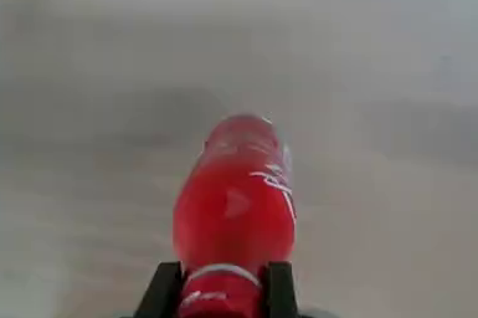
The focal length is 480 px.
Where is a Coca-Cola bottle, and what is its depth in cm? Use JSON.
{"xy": [234, 229], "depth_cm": 16.3}
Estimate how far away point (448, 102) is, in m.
0.43
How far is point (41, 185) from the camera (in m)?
0.54
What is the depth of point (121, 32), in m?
0.48
